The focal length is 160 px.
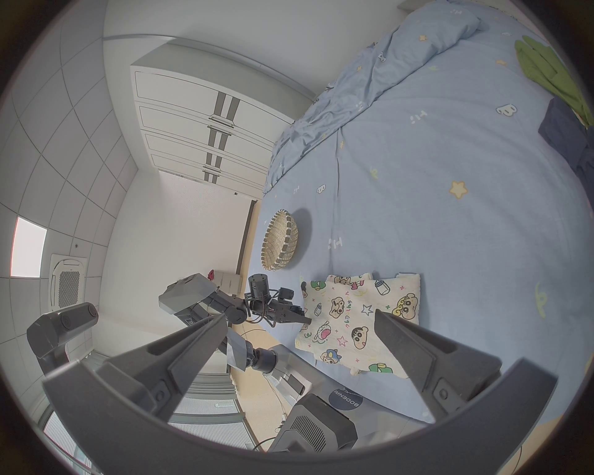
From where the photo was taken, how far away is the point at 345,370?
30.7cm

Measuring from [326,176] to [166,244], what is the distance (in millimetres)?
3554

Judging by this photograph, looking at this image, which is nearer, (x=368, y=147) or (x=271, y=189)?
(x=368, y=147)

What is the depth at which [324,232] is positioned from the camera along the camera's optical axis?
1.707ft

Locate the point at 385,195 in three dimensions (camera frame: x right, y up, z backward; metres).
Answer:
(0.218, 0.103, -0.353)

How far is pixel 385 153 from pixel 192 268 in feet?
11.895

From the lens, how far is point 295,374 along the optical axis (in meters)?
0.410

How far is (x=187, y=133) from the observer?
1.240 m

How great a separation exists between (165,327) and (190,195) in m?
2.895

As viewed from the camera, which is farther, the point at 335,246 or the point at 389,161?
the point at 335,246

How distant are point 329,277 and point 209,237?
3.426 m

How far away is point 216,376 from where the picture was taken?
2.438 metres

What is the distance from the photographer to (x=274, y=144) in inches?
54.94

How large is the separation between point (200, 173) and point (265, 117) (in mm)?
1344

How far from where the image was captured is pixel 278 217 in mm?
747

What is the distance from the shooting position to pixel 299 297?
54.3 centimetres

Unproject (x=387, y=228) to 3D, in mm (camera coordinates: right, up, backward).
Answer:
(206, 21, -334)

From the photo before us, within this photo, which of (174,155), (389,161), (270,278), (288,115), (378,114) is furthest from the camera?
(174,155)

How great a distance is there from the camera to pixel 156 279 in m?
2.551

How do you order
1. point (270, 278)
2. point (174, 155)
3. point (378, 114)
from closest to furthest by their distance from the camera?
point (378, 114)
point (270, 278)
point (174, 155)

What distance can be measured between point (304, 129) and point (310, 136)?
0.088 m

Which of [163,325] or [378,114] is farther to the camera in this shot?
[163,325]

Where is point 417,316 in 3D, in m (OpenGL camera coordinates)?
(0.210, -0.137, -0.219)
